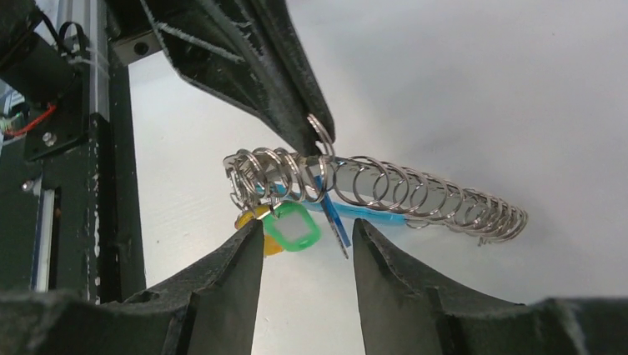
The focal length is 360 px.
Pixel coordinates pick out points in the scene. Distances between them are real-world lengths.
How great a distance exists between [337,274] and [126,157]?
0.847ft

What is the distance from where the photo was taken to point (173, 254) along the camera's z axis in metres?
0.29

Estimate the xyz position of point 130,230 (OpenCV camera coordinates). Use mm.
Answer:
(-169, 49, 327)

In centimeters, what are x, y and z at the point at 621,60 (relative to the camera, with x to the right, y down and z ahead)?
(26.1, -9.9, 30.4)

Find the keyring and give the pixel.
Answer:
(421, 200)

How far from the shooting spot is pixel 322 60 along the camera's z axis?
1.233ft

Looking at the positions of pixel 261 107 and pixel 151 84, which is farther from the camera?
pixel 151 84

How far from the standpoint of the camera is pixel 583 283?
22.5cm

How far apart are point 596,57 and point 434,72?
135 millimetres

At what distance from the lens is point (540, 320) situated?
33mm

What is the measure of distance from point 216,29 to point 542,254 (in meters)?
0.24

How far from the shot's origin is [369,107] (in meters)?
0.33

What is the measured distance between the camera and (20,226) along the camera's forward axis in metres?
0.34

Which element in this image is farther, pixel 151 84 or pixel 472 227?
pixel 151 84

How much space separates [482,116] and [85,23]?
0.54m

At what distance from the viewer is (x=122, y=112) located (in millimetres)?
406

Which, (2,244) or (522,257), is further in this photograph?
(2,244)

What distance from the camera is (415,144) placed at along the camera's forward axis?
0.30m
